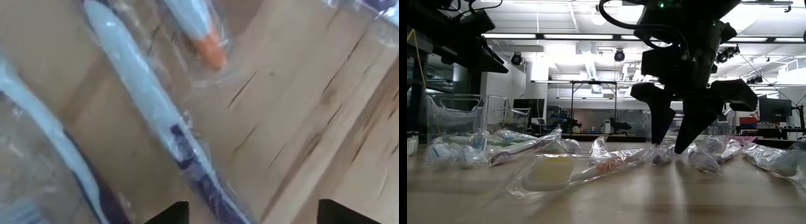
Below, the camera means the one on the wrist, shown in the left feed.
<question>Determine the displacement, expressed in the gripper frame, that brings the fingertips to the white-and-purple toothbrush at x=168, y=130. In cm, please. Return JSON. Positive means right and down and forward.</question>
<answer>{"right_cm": -3.3, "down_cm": -2.6, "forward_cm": 1.4}</answer>
